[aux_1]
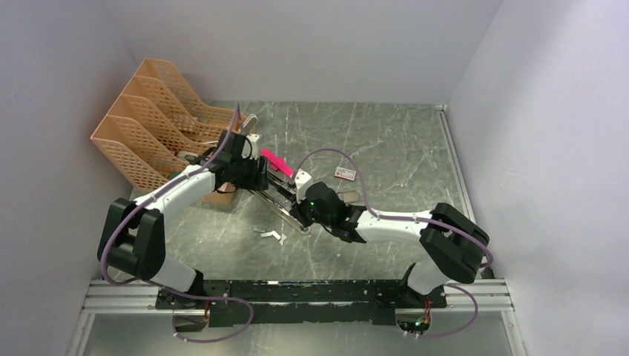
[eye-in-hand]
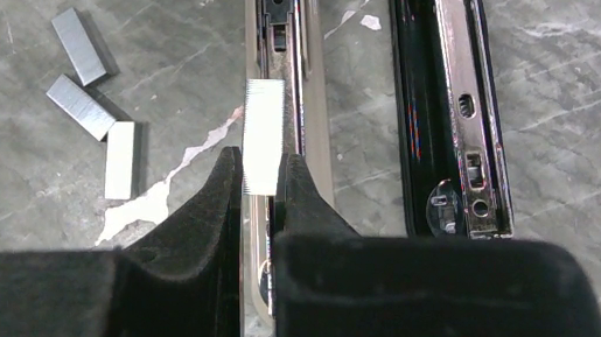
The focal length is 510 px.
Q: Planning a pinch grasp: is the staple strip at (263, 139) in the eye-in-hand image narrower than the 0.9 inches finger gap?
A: yes
